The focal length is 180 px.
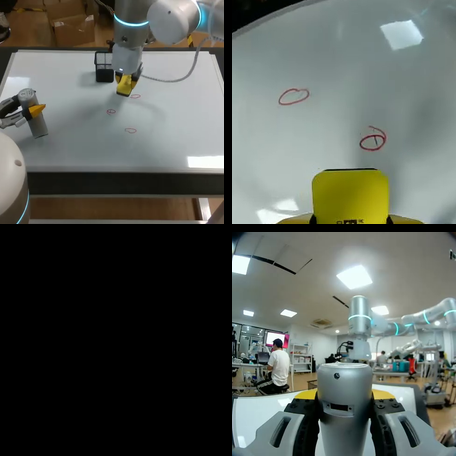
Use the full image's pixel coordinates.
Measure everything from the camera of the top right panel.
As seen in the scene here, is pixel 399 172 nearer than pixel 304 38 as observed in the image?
Yes

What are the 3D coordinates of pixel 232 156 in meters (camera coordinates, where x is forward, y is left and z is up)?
(0.201, 0.148, -0.053)

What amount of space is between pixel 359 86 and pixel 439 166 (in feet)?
0.47

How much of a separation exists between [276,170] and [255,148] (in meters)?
0.04

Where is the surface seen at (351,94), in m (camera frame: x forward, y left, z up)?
(0.219, -0.009, 0.021)

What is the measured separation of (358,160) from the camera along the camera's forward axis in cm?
20.3

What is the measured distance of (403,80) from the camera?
0.734ft

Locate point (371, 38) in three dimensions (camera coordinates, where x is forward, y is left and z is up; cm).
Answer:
(23.6, -3.7, 10.2)

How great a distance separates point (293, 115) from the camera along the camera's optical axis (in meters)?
0.21

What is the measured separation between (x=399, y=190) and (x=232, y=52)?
0.31m

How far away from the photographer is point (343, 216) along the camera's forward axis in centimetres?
9.1

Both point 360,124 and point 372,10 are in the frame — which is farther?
point 372,10

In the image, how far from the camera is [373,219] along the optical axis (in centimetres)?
8.9

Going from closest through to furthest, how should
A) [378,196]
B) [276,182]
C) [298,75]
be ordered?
[378,196] → [276,182] → [298,75]

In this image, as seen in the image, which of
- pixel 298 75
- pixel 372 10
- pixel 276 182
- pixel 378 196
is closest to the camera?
pixel 378 196

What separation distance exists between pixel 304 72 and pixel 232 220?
0.739 ft

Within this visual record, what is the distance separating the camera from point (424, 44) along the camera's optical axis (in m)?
0.24

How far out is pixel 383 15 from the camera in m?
0.25

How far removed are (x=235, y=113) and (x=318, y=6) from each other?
0.20 m

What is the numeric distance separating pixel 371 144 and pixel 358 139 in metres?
0.02

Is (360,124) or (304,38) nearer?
(360,124)

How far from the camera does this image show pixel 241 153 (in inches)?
7.98

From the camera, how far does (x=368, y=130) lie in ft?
0.69
